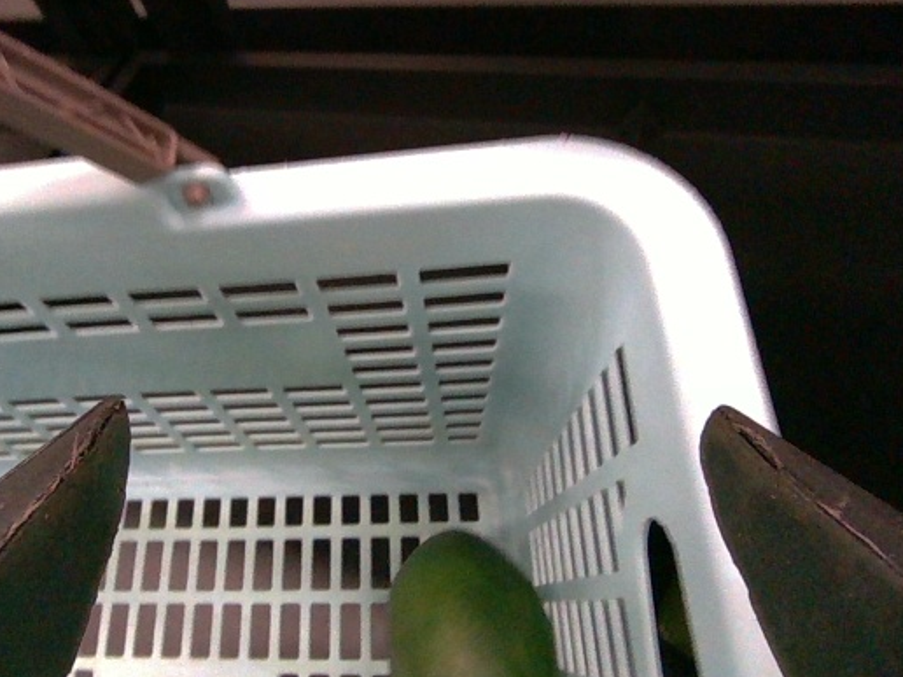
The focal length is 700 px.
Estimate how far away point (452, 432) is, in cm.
31.2
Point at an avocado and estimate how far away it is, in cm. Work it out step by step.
Location: (471, 613)
Edges: (389, 606), (543, 606)
Apparent span = 543 - 389 = 154 px
Physical span: about 6.2 cm
Depth = focal length * physical span / apparent span = 700 * 6.2 / 154 = 28.2 cm
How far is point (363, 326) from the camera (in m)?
0.23
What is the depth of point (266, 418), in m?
0.30
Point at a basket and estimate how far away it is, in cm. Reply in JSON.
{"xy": [324, 217], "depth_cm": 17.9}
